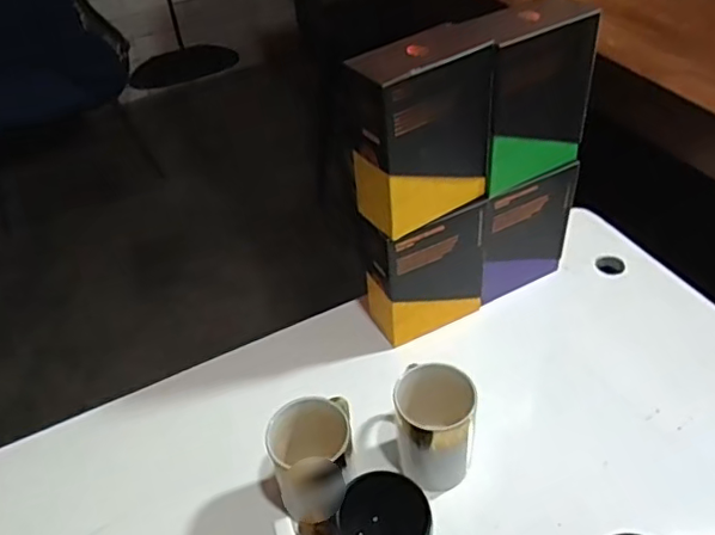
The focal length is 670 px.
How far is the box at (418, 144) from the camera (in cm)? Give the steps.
Edges: (418, 32), (418, 227)
Real size ≈ 17.9 cm
Size in the image = 227 - 32 = 195 px
Depth = focal length * real size / size in the image = 670 * 17.9 / 195 = 61.5 cm
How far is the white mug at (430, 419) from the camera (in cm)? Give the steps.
Edges: (435, 362), (435, 493)
Real size ≈ 11.9 cm
Size in the image = 493 - 362 = 131 px
Depth = focal length * real size / size in the image = 670 * 11.9 / 131 = 60.9 cm
